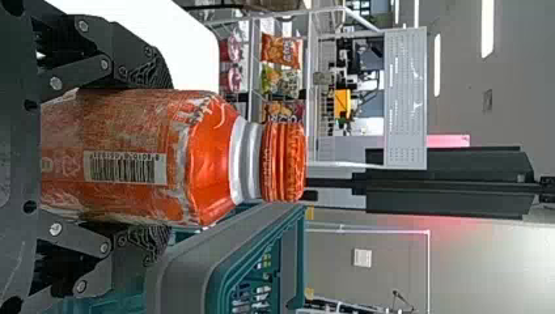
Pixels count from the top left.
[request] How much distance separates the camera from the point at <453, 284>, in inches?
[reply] I'd say 76.3in.
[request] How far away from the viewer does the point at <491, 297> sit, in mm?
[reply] That's 1871mm.
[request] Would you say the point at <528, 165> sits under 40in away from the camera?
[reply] No
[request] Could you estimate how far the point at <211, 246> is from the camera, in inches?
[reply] Looks like 9.5in.
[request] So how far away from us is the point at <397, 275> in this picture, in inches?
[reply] Roughly 80.3in from the viewpoint.
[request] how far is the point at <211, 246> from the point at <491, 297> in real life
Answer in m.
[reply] That's roughly 2.369m.
